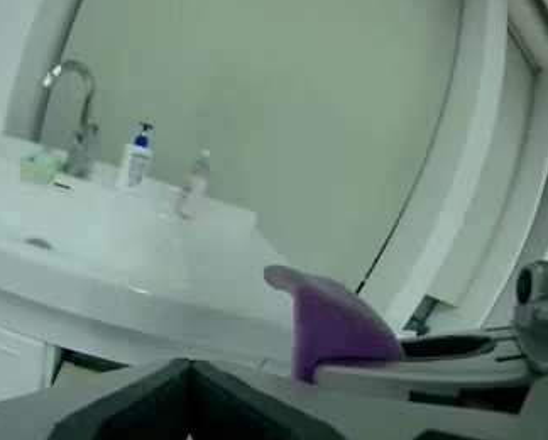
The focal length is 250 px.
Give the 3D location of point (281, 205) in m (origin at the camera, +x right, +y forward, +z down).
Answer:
(0.029, 0.990, -0.054)

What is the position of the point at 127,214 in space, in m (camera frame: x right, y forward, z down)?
(-0.318, 0.499, -0.017)

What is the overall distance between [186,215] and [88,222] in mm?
236

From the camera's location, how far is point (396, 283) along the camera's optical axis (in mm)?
1159

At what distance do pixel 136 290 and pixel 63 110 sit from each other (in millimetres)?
791

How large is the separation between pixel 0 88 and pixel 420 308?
241.6 cm

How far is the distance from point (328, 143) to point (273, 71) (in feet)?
1.08

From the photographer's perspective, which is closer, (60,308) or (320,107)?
(60,308)

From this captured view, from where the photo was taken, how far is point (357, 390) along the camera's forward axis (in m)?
0.11

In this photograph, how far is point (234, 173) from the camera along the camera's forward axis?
88.4cm

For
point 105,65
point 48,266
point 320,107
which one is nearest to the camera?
point 48,266

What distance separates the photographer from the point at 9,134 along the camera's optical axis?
1.460 ft

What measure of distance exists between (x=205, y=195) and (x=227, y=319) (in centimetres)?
68.4

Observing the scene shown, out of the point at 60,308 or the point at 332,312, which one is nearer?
the point at 332,312

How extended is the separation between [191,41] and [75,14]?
401 mm

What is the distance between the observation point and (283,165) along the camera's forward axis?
0.95 m

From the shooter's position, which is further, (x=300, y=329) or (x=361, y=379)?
(x=300, y=329)

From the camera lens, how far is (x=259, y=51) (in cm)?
80.3

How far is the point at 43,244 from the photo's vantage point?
0.38 metres

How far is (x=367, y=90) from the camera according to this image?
100.1 cm

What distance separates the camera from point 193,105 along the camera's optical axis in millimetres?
769

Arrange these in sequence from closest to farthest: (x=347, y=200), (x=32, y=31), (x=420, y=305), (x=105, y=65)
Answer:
(x=32, y=31)
(x=105, y=65)
(x=347, y=200)
(x=420, y=305)

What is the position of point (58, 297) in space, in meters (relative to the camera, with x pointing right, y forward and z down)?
(-0.188, 0.167, 0.070)
